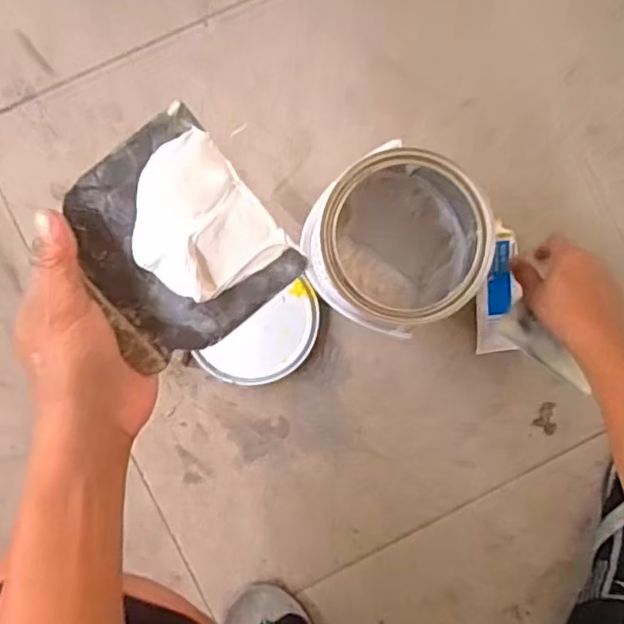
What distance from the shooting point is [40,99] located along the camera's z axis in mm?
654

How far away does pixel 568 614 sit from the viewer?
0.679m

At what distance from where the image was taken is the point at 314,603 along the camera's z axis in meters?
0.678

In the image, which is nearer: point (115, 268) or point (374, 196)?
point (115, 268)

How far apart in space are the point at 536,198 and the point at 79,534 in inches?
22.77

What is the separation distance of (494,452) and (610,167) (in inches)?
13.65

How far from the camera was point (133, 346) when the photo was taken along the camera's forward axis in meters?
0.353

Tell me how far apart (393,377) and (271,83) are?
349 millimetres

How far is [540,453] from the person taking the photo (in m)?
0.694

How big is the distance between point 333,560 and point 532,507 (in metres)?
0.229

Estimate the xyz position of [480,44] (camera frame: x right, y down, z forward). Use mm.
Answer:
(187, -298, 691)

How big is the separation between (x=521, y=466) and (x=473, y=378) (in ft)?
0.370

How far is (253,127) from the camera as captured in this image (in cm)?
67.5

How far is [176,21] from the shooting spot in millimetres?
663

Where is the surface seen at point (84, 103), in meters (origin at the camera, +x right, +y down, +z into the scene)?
(-0.240, -0.220, 0.656)

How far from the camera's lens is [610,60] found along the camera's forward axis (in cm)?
70.2

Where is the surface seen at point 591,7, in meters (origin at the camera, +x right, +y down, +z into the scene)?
(0.314, -0.342, 0.698)

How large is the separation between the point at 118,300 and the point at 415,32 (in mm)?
504

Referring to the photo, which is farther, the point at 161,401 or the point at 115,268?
the point at 161,401

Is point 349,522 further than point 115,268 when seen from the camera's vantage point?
Yes

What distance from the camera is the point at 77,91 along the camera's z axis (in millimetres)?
657
